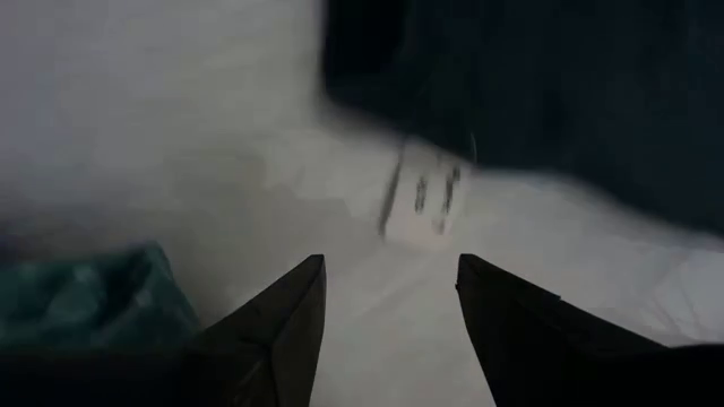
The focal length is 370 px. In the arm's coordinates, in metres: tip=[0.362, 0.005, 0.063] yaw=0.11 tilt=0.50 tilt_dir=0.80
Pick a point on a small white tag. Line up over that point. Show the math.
Small white tag: at (427, 193)
Where the gripper would land: (330, 243)
Gap right in the image ≈ 0.052 m
Gap up in the image ≈ 0.023 m
Image right, in the arm's axes = (cos(yaw), sin(yaw)) = (cos(0.11), sin(0.11)) = (0.994, 0.110)
Image up, in the arm's axes = (-sin(yaw), cos(yaw)) = (-0.110, 0.994)
Move = gap right × image right + gap up × image up = 0.052 × (0.994, 0.110) + 0.023 × (-0.110, 0.994) = (0.049, 0.029) m
Target = tip + move = (0.362, 0.005) + (0.049, 0.029) = (0.411, 0.034) m
Length of the move = √(0.049² + 0.029²) = 0.057 m
Already lined up (within 0.02 m)? 0.057 ≥ 0.02, so no
